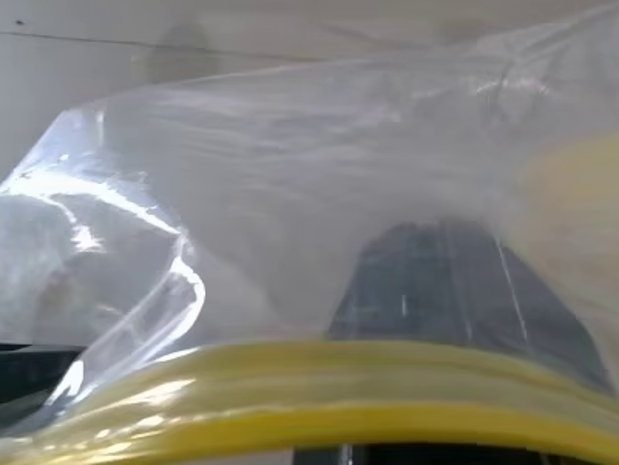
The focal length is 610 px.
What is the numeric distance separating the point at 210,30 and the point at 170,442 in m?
0.220

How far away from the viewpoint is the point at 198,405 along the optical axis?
2.74 inches

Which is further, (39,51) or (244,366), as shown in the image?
(39,51)

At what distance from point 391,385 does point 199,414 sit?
2.1 centimetres

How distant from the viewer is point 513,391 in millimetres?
65

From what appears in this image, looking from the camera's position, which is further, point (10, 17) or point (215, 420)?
point (10, 17)

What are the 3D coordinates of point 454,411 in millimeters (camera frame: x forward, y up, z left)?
(64, -19, -15)

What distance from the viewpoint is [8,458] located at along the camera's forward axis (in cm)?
6.6

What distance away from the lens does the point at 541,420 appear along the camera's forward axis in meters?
0.062

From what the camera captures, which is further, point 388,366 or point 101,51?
point 101,51

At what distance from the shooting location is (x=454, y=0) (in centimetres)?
22.6

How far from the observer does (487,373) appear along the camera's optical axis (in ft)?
0.221

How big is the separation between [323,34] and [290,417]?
0.194 metres

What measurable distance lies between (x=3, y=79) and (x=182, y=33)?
0.269 ft

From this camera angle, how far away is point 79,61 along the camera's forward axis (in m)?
0.266

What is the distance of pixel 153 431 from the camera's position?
6.7 centimetres

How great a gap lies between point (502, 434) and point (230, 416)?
2.9 cm

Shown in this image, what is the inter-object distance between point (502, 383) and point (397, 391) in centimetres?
1.2

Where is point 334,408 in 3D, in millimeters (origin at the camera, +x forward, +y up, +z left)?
(65, -19, -3)

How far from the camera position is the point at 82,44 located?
0.274m

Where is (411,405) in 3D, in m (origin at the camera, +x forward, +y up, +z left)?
(0.065, -0.018, -0.011)
